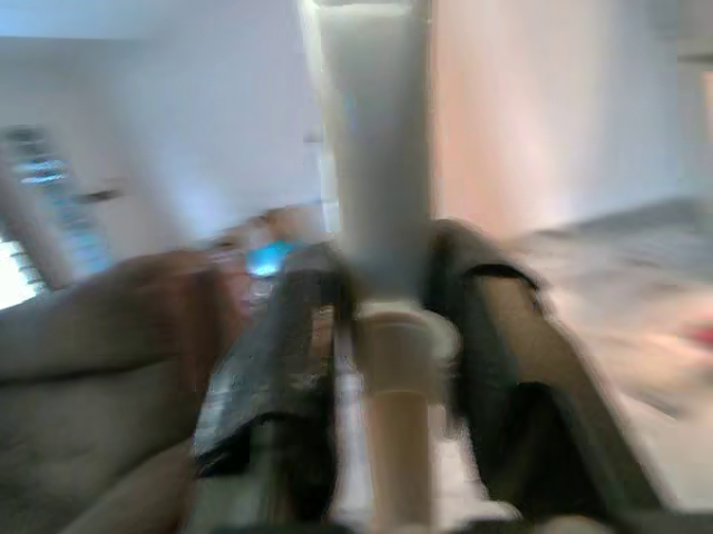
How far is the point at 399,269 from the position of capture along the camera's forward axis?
8.5 centimetres

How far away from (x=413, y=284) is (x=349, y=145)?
2.9 cm

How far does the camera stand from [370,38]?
70 mm

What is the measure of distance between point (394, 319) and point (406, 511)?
50mm

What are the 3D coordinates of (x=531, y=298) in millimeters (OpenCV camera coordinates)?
(28, 6, 72)

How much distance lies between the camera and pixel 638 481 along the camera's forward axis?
0.076 m

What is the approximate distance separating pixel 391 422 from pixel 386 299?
2.6 centimetres

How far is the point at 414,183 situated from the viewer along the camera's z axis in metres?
0.079

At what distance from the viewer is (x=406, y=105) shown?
7.4 cm

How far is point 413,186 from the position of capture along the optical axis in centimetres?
7.9

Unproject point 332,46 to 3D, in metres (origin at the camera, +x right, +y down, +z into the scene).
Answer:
(-0.004, -0.034, 0.072)

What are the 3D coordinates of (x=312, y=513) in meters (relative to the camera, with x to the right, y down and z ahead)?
(-0.009, 0.050, 0.088)

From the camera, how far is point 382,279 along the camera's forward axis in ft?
0.280

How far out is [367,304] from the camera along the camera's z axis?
8.7 centimetres

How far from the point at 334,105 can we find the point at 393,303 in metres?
0.037

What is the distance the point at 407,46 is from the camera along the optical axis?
71 millimetres
